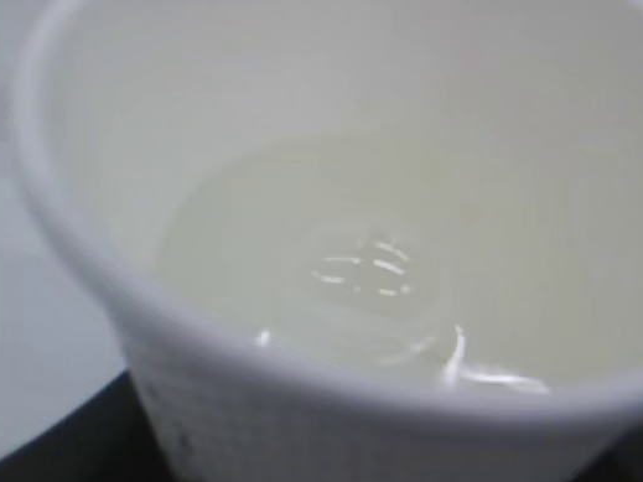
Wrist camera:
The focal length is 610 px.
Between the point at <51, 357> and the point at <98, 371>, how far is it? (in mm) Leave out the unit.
21

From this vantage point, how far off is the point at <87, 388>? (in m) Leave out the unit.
0.235

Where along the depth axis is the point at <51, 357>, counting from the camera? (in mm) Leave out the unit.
246

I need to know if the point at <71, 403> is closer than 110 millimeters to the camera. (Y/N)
N

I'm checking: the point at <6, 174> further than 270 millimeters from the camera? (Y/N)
Y

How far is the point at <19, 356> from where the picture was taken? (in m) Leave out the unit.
0.247

